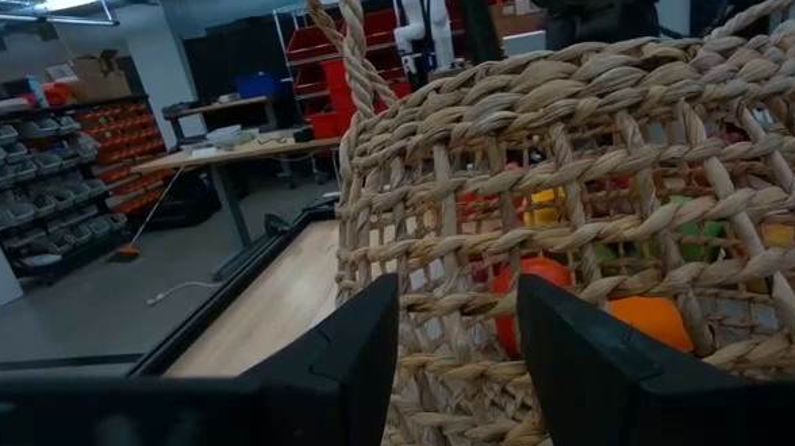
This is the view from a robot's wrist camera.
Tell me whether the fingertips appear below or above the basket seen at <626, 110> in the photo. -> below
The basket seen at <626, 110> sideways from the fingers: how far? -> right by 6 cm
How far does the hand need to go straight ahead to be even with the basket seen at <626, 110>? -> 5 cm
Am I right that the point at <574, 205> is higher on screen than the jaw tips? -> yes
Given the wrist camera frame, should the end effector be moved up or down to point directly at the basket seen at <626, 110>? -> up
